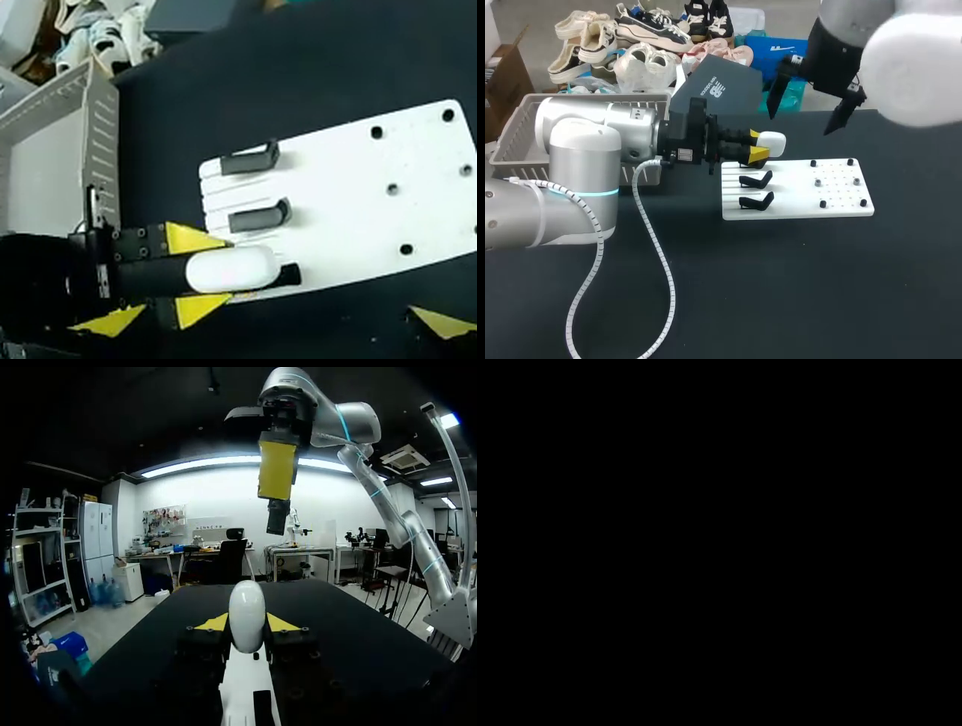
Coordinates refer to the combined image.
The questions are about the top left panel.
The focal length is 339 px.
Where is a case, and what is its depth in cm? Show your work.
Position in the image: (236, 271)
Endpoints: (230, 248), (235, 291)
Size in the image = √((235 - 230)² + (291 - 248)²) = 43 px
Actual size ≈ 2.3 cm
Depth = focal length × actual size / size in the image = 339 × 2.3 / 43 = 18.1 cm
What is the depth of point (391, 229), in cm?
31.6
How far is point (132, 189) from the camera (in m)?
0.41
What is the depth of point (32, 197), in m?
0.48
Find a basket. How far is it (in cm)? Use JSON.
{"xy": [57, 152], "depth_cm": 47.6}
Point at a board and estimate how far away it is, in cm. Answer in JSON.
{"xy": [360, 195], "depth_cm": 33.0}
